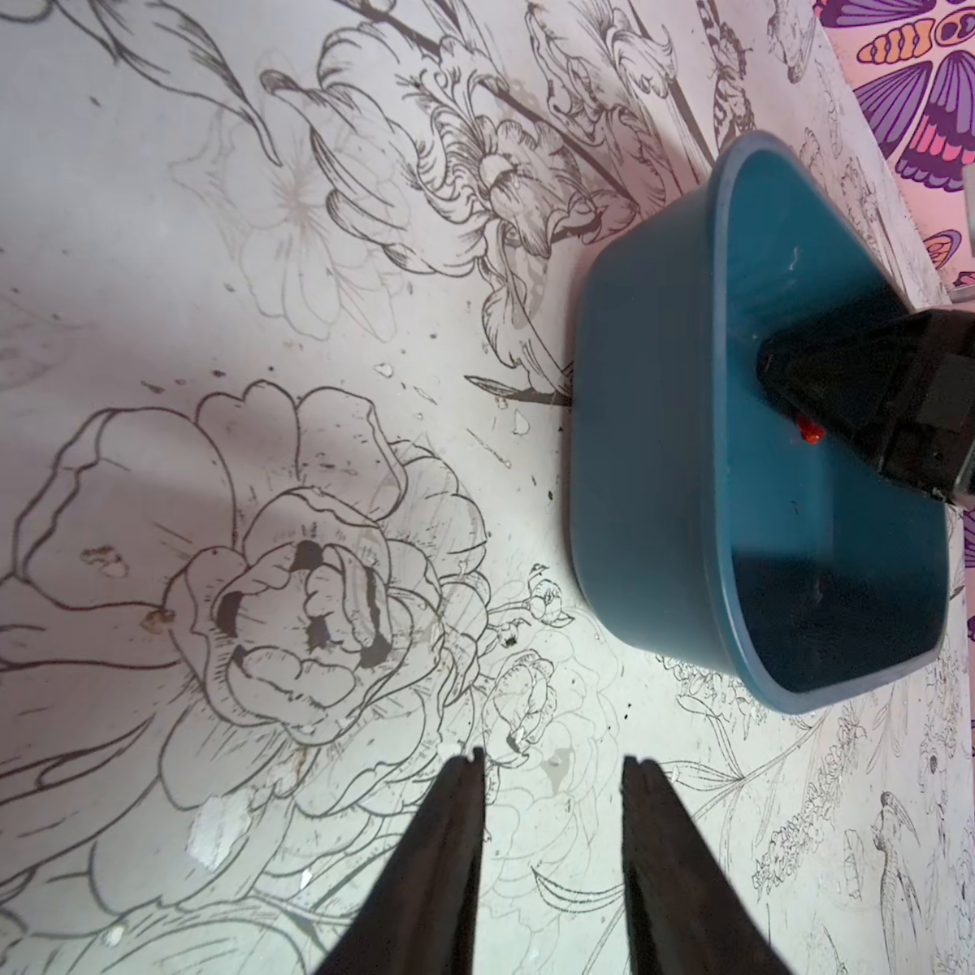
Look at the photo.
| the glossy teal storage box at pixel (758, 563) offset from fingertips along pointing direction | 15.6 cm |
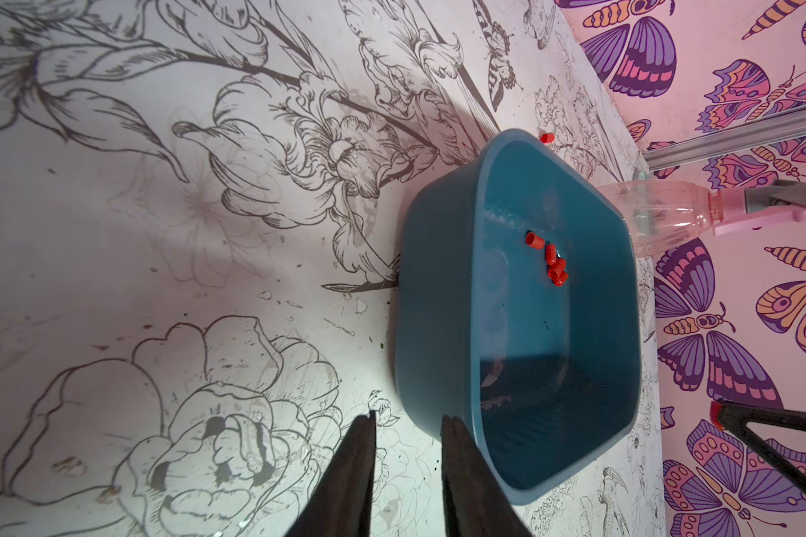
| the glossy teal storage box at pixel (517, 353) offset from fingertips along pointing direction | 12.8 cm |
